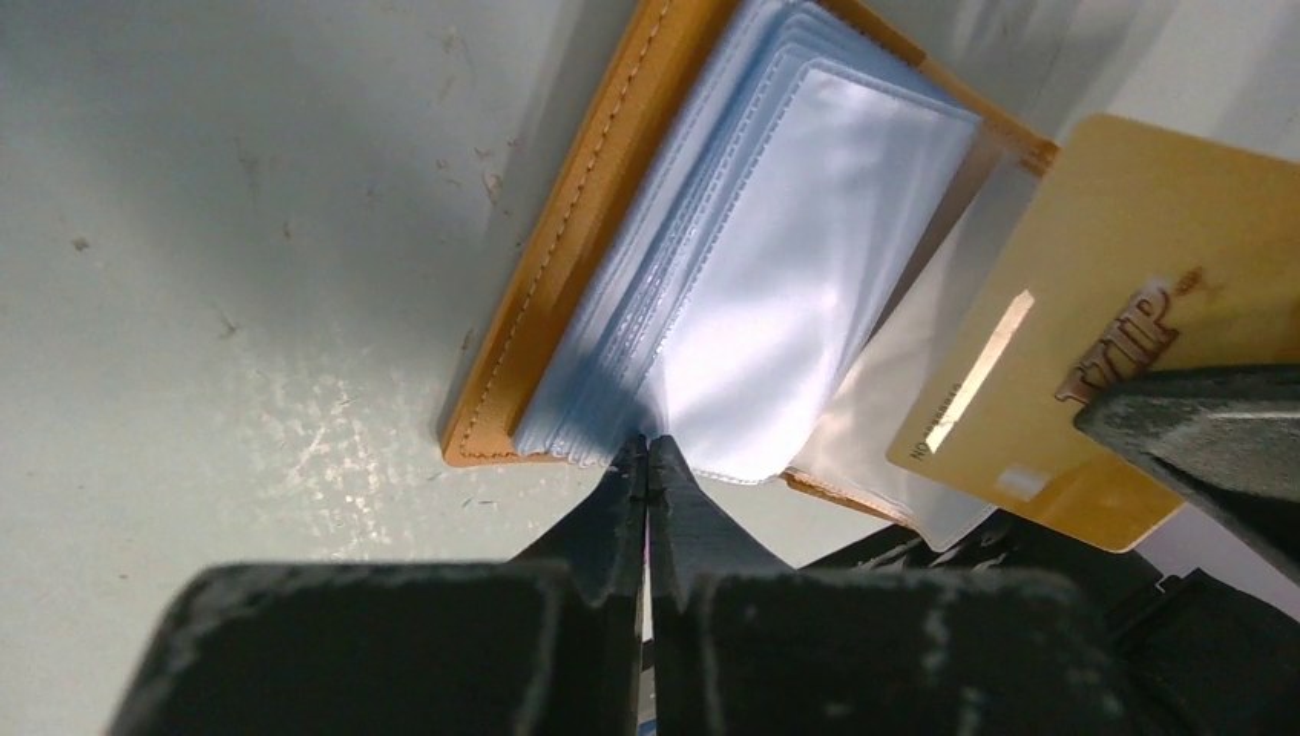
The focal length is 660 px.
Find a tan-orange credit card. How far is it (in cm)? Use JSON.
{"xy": [1144, 279], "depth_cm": 11.0}
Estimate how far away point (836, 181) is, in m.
0.12
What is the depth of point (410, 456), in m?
0.13
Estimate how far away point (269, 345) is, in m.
0.10
